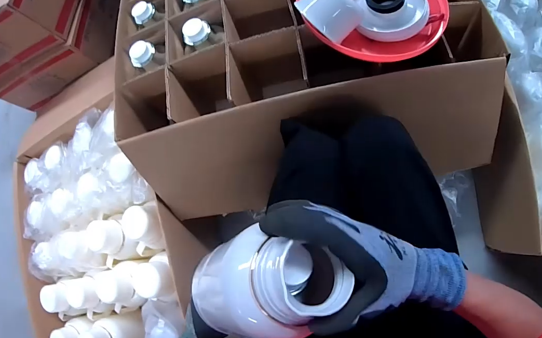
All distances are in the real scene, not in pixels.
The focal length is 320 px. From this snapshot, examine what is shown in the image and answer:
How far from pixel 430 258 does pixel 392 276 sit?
54mm

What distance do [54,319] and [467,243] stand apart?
3.871ft

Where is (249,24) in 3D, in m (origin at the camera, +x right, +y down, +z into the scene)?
(-0.041, -0.309, 0.627)

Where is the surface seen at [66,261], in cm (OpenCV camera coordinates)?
(-55.2, 23.8, 70.4)

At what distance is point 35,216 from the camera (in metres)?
0.728

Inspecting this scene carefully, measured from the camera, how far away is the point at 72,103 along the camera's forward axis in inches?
36.79

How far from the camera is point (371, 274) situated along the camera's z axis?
0.238 m

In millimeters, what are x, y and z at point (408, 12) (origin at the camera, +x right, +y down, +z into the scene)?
(204, -234, 396)

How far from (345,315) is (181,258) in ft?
1.492

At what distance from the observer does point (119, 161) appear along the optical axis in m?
0.665

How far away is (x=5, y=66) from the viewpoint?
86.2cm

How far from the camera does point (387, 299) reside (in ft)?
0.776

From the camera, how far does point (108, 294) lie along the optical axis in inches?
25.33

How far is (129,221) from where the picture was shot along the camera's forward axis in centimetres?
65.9

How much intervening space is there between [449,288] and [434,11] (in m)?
0.384

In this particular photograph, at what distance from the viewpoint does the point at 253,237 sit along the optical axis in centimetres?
28.1
